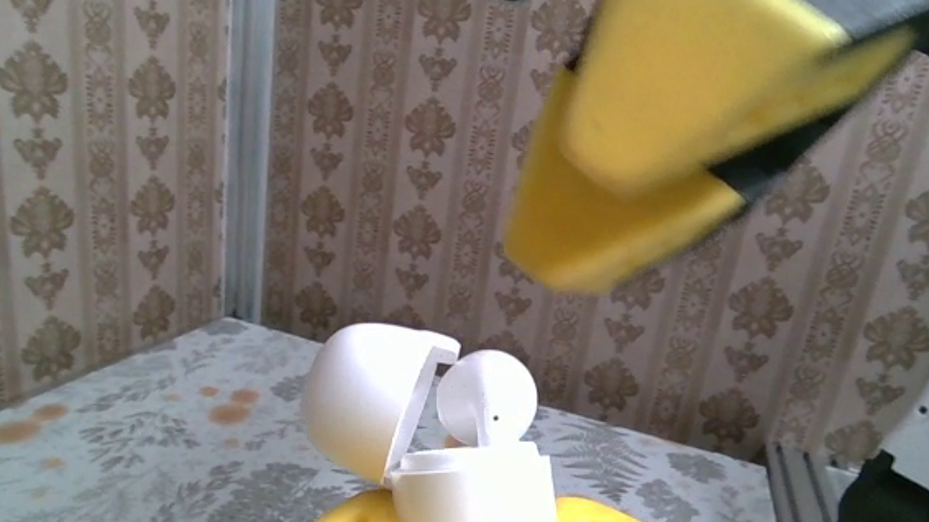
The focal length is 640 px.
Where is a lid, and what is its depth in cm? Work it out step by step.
Location: (371, 375)
Opposite edges: (331, 459), (403, 327)
Apparent size = √((403 - 331)² + (459 - 327)²) = 150 px
True size ≈ 2.0 cm
Distance from the camera = focal length × true size / apparent size = 640 × 2.0 / 150 = 8.5 cm
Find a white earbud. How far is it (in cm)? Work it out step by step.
Location: (488, 391)
Opposite edges: (437, 398), (537, 398)
Apparent size = 537 - 437 = 100 px
True size ≈ 1.5 cm
Distance from the camera = focal length × true size / apparent size = 640 × 1.5 / 100 = 9.6 cm
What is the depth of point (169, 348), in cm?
76.4
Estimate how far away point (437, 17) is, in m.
0.76
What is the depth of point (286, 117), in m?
0.85
